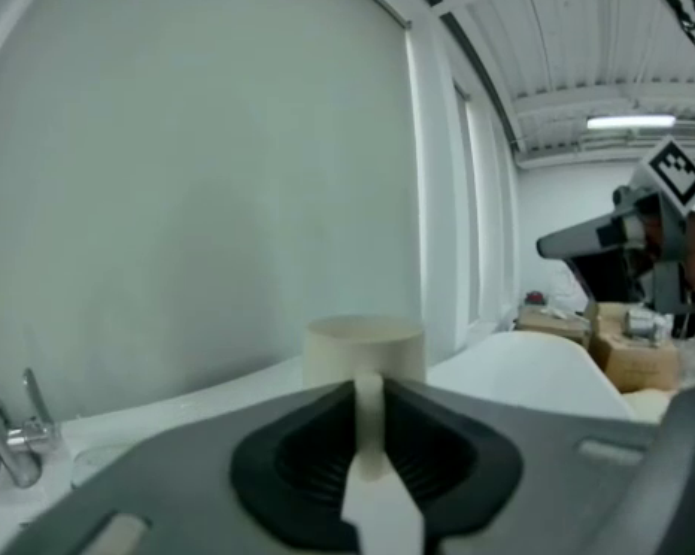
The nearer to the camera, of pixel (460,146) and pixel (390,296), is pixel (390,296).
In this image, the depth of pixel (297,87) is roughly 56.3 cm.
The camera's distance to pixel (230,387) comes out to 42.2 cm.
The distance separating pixel (460,275) and pixel (297,87) is roughly 105.4 cm.
In camera coordinates, pixel (460,275) has a depth of 106.0 cm.
Pixel (152,246) lies at roughly 36.9 cm from the camera.
Measured from the camera, pixel (149,306) is 36.7 cm away.
Pixel (149,306) and pixel (152,246) are 11.9 cm apart.
